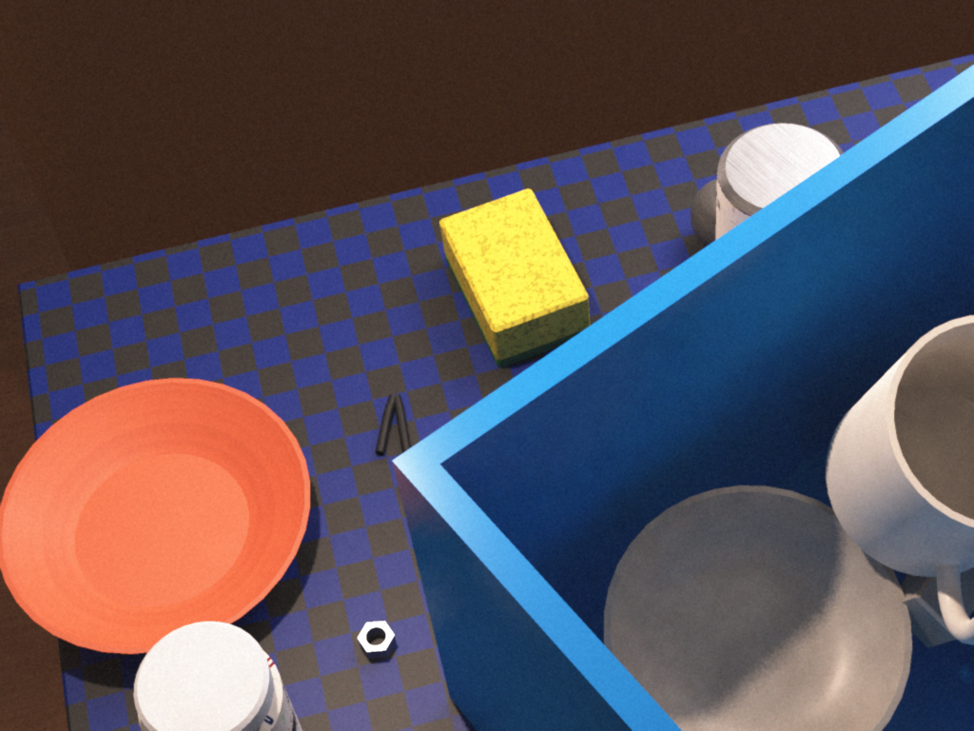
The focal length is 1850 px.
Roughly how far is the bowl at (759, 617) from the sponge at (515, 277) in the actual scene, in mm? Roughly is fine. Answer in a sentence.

I'd say 260mm.

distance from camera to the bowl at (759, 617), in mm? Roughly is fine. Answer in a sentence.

Its depth is about 839mm.

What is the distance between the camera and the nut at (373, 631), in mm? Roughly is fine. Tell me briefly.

About 930mm.

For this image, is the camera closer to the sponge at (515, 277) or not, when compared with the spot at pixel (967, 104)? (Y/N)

N

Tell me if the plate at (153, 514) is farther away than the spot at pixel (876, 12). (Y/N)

N

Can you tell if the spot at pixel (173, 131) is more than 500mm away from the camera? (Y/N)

Y

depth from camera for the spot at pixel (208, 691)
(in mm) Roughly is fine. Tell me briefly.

Maybe 794mm.

